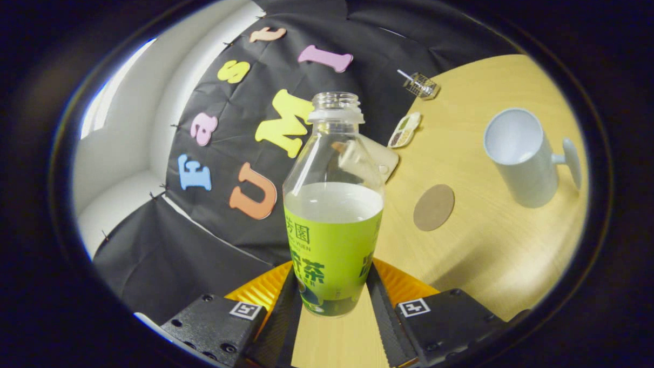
**Question:** Between point (453, 227) and point (229, 84), how far is it (inches)? No need to be exact. Just the number.
**Answer:** 47

**Question:** Between point (190, 180) and point (193, 247), how far is it (inches)? No need to be exact. Just the number.
**Answer:** 20

**Question:** Between point (418, 252) and point (425, 228), how far is it (inches)? No need to be exact. Just the number.
**Answer:** 2

**Question:** Work out how far point (229, 84) is from the camera's viewpoint. (Unit: inches) No need to be exact. Just the number.
**Answer:** 29

**Question:** Which of point (425, 228) and point (190, 180) is at the greater distance from the camera?
**Answer:** point (190, 180)

